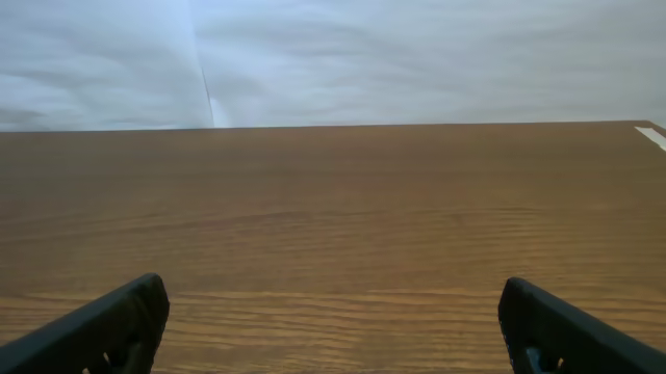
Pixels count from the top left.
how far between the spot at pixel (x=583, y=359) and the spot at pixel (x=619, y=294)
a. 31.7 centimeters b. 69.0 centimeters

a

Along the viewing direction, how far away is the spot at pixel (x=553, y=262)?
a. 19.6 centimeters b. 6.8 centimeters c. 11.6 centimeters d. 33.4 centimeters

d

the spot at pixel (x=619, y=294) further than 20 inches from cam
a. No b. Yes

a

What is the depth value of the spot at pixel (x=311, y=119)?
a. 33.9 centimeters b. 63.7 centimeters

b

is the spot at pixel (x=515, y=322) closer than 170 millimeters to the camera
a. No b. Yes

b

